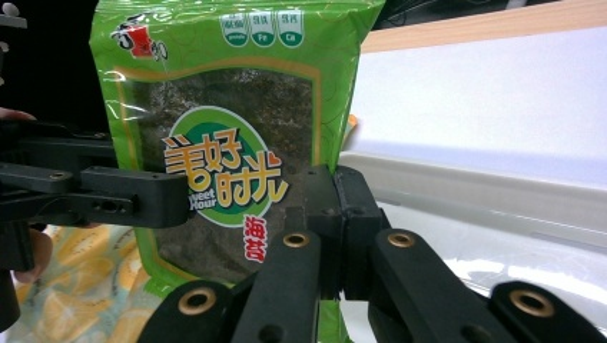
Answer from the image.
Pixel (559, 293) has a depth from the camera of 16.1 centimeters.
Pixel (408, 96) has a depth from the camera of 31.1 centimeters.
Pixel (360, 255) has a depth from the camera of 7.5 centimeters.
